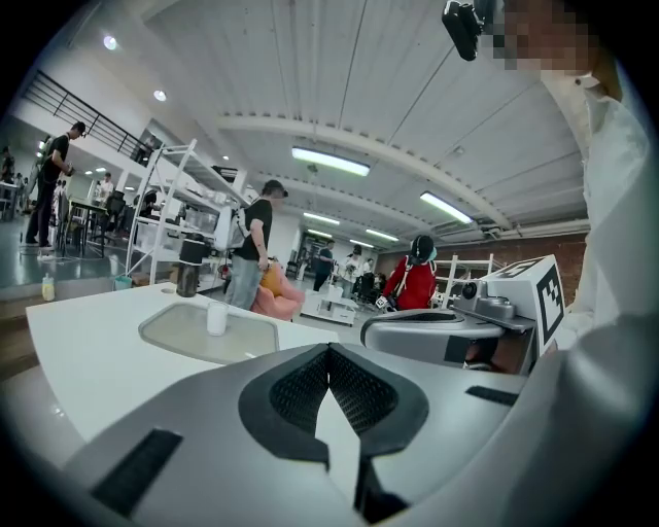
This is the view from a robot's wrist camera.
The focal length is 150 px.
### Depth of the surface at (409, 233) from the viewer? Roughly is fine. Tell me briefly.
Estimated at 4.6 m.

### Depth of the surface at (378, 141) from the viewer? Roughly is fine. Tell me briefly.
Estimated at 1.8 m.

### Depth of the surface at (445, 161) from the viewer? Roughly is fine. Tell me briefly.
Estimated at 1.7 m.

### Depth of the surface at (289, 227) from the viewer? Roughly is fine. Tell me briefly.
Estimated at 4.7 m.

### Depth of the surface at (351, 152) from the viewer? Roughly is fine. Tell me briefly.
Estimated at 2.3 m.

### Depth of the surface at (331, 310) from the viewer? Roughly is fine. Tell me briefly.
Estimated at 3.2 m.

